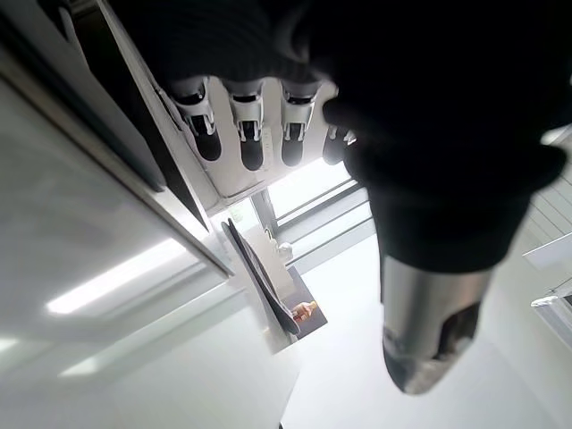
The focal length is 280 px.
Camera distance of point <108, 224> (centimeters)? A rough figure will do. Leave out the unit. 10
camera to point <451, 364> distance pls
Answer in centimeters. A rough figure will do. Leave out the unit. 8
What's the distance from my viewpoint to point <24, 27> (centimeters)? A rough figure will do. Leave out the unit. 6
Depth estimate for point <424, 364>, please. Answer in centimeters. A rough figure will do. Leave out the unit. 8
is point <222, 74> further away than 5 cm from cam yep
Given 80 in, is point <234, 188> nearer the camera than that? yep
